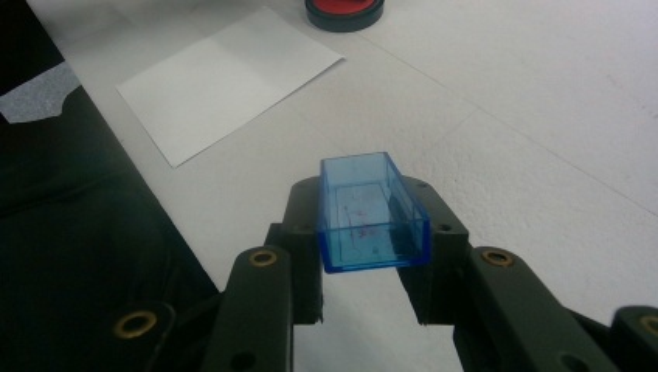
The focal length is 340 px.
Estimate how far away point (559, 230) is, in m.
0.180
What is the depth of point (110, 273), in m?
0.206
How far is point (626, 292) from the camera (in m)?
0.161
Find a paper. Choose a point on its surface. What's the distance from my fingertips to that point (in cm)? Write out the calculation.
Where the fingertips would meet: at (355, 205), depth ≈ 11.2 cm
Paper: at (197, 96), depth ≈ 25.5 cm
Ahead = object depth − fingertip depth = 25.5 − 11.2 = 14.3 cm
Right of the fingertips ≈ -10.8 cm
Down from the fingertips ≈ -7.4 cm
Distance = √(ahead² + right² + down²) = √(14.3² + (-10.8)² + (-7.4)²) = 19.4 cm
